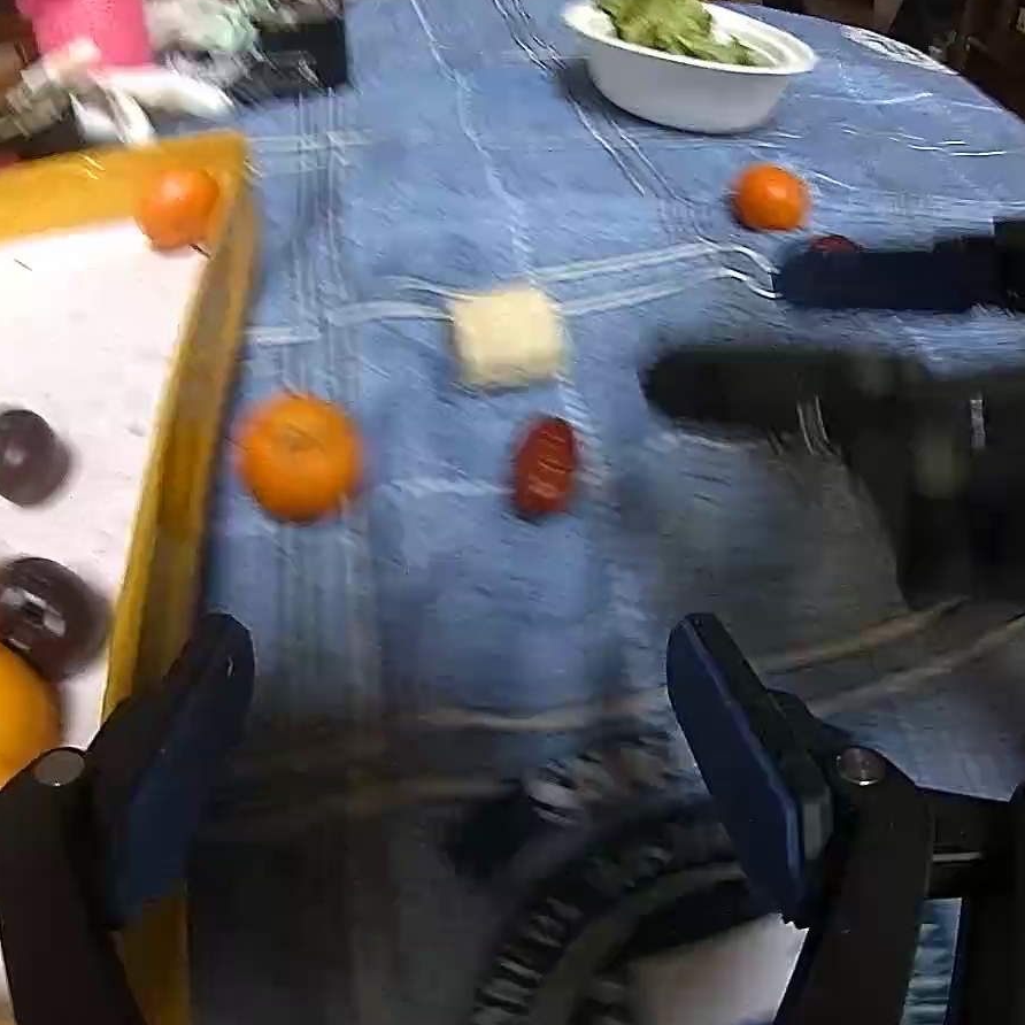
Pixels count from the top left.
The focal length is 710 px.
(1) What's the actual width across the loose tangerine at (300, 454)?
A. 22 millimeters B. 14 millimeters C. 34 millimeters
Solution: C.
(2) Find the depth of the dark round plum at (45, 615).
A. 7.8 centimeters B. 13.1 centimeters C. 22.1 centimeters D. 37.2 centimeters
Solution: B.
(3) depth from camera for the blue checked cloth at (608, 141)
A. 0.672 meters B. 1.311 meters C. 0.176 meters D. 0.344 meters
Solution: D.
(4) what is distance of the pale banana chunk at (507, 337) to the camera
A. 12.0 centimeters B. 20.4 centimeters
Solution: B.
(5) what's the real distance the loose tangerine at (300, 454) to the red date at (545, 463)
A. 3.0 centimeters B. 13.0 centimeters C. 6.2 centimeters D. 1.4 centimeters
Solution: C.
